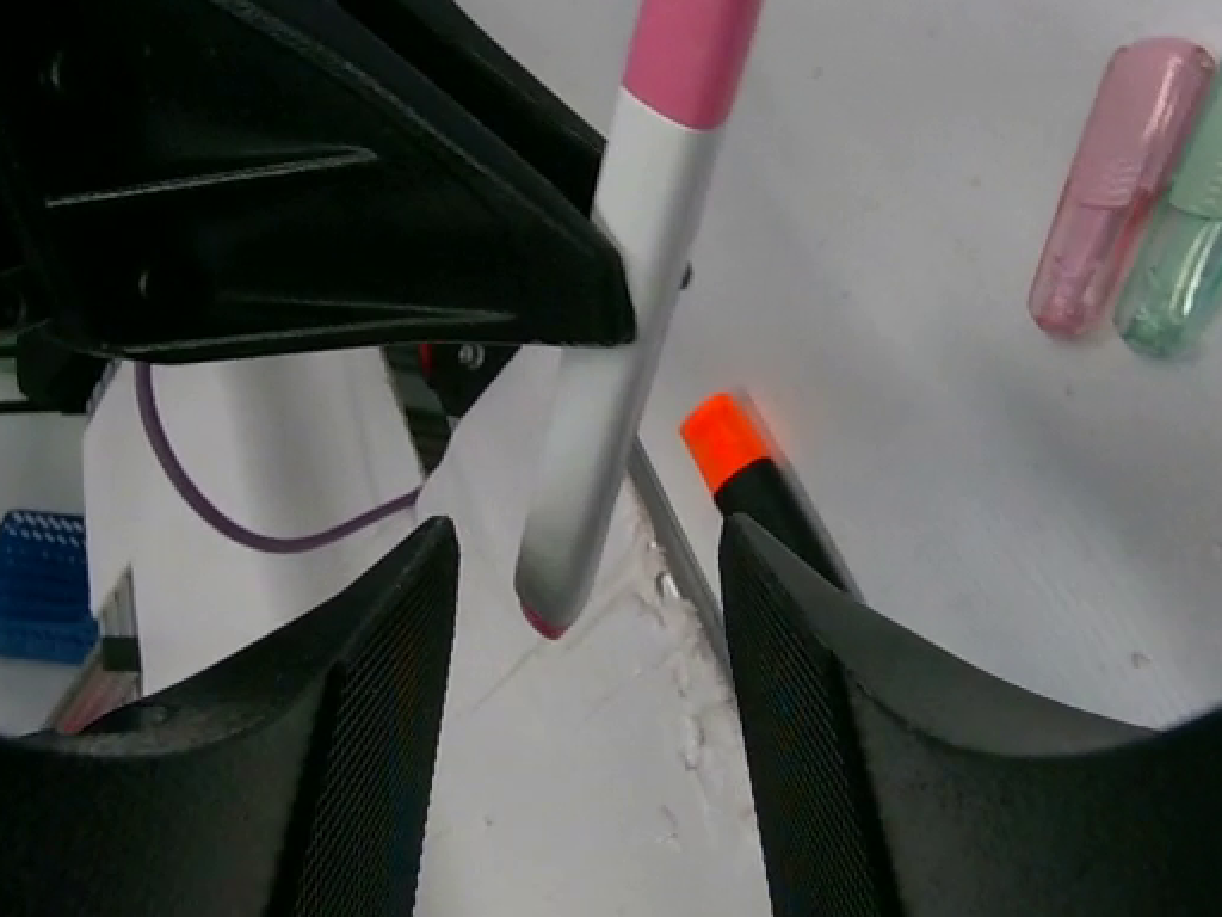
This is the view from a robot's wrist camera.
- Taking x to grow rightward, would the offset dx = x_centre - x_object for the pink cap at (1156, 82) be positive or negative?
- Negative.
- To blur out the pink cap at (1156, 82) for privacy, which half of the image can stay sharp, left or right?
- Left.
